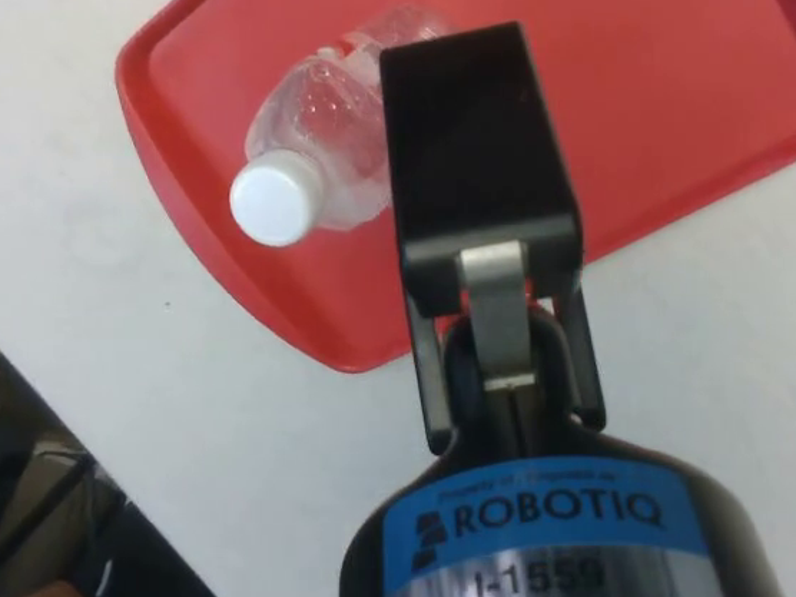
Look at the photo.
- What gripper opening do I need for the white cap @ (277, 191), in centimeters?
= 3.3
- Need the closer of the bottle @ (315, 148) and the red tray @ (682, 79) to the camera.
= bottle
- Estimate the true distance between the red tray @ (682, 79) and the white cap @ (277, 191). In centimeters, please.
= 26.3
